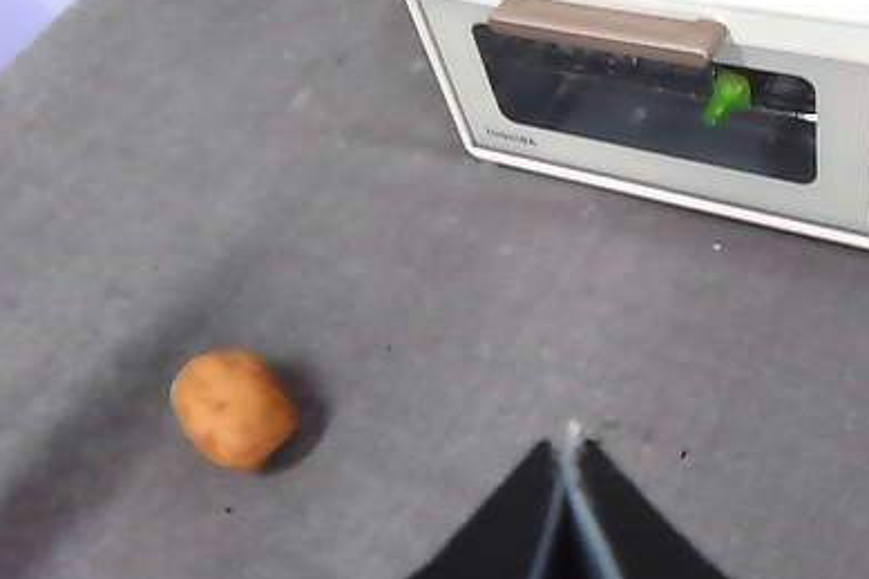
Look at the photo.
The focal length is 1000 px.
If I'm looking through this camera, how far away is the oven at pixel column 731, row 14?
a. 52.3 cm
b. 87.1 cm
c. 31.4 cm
a
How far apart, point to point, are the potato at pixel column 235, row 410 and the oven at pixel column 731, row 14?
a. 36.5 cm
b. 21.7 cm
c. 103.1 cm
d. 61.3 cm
a
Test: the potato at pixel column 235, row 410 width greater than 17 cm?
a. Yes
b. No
b
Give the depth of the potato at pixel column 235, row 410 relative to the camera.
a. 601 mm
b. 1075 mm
a
